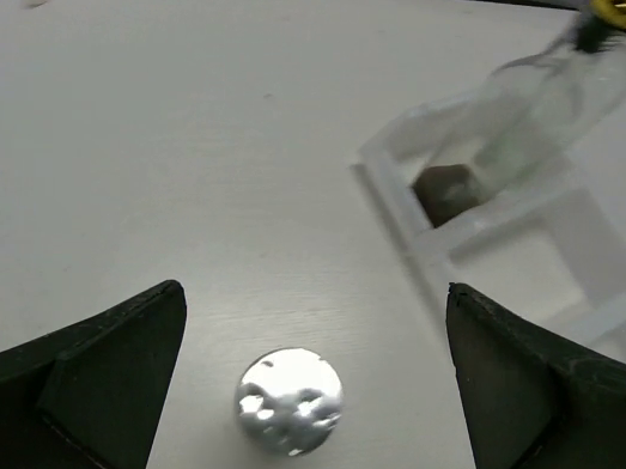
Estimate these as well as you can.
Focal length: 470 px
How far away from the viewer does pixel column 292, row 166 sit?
478 millimetres
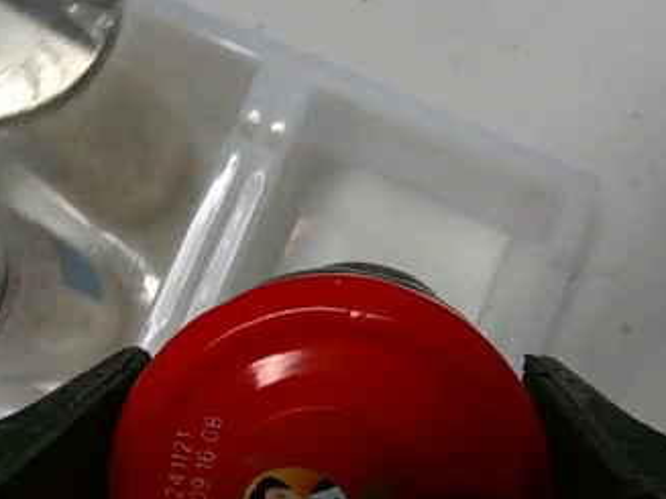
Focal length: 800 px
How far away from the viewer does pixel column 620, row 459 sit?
92 millimetres
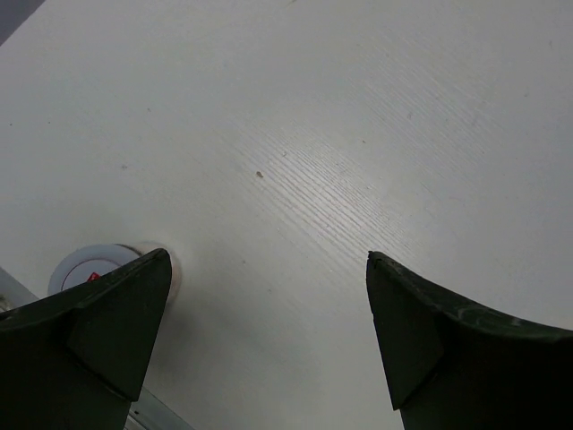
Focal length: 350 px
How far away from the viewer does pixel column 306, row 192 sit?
320 millimetres
